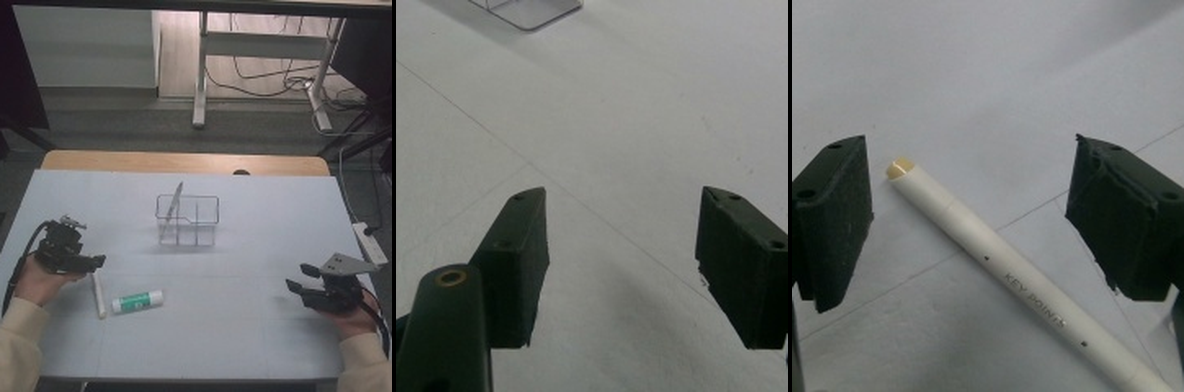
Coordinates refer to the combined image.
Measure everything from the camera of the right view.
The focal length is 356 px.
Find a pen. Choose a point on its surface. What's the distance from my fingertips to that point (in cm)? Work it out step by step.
Where the fingertips would meet: pixel (962, 180), depth ~ 10.8 cm
Pen: pixel (993, 262), depth ~ 13.3 cm
Forward = object depth - fingertip depth = 13.3 - 10.8 = 2.5 cm
Right of the fingertips ~ 1.3 cm
Down from the fingertips ~ 2.9 cm
Straight-line distance = sqrt(forward**2 + right**2 + down**2) = sqrt(2.5**2 + 1.3**2 + 2.9**2) = 4.0 cm
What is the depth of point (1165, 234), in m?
0.078
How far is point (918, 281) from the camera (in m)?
0.139
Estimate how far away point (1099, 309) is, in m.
0.143
